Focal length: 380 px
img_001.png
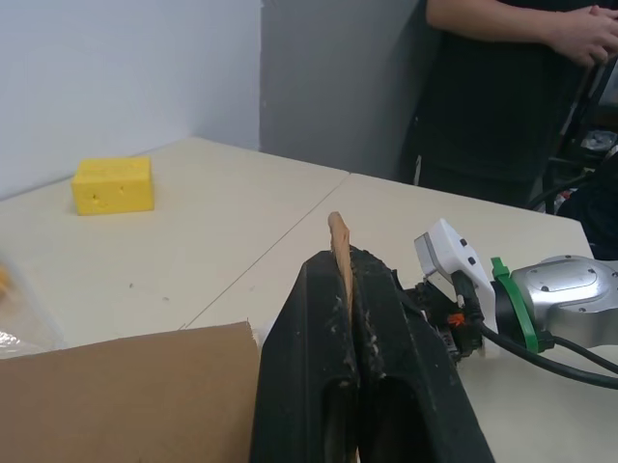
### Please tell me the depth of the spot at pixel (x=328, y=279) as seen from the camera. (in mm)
73

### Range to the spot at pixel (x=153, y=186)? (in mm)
553

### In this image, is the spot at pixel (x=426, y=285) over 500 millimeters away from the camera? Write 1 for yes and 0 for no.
0

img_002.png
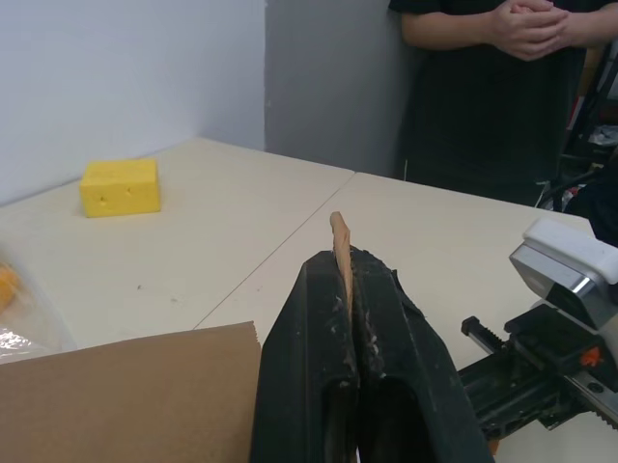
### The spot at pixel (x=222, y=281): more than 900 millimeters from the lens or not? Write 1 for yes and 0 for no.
0

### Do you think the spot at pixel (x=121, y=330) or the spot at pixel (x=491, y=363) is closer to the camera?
spot at pixel (x=491, y=363)

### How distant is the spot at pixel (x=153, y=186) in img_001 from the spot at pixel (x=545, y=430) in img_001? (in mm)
523

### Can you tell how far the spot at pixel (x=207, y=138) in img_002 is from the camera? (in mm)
883

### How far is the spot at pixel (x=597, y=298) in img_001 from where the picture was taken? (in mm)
253

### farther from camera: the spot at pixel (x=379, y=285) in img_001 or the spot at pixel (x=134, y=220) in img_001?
spot at pixel (x=134, y=220) in img_001

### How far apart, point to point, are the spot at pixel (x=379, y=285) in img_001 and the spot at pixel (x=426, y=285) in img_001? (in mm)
211

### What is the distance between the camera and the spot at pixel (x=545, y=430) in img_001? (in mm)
261

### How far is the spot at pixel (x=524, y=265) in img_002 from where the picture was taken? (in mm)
178

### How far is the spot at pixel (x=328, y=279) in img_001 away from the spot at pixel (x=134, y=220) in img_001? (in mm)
495

